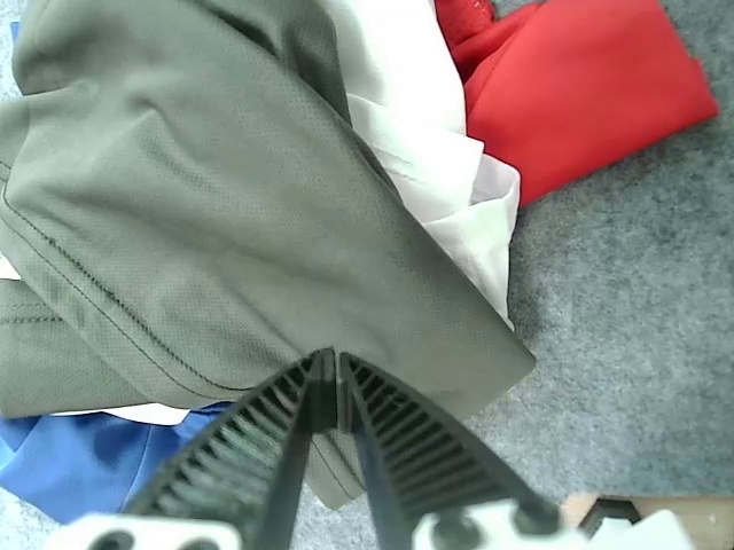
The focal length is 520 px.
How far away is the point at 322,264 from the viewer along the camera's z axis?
16.8 cm

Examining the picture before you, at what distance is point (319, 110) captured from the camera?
14.8cm

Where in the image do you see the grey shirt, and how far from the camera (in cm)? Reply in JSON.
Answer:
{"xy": [196, 229], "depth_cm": 18.1}

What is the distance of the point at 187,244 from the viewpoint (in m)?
0.19

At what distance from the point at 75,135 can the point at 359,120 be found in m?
0.12

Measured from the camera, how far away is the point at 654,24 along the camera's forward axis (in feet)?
0.57

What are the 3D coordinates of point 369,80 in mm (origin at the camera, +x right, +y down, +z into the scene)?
(2, -66, 175)

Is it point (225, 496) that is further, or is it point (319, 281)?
point (319, 281)

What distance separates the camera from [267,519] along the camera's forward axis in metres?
0.08

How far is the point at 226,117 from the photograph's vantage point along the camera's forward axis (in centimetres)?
16.0

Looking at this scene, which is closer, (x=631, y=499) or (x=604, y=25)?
(x=604, y=25)

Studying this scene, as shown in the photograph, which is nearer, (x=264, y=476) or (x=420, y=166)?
(x=264, y=476)

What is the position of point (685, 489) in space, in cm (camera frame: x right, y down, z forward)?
(12.7, 8.4, 20.5)

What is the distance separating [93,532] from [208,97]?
0.13 m

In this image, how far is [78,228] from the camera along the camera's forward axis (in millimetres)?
201

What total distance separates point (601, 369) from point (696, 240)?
0.06 m

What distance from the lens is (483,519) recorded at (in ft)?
0.25

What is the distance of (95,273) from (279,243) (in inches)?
3.35
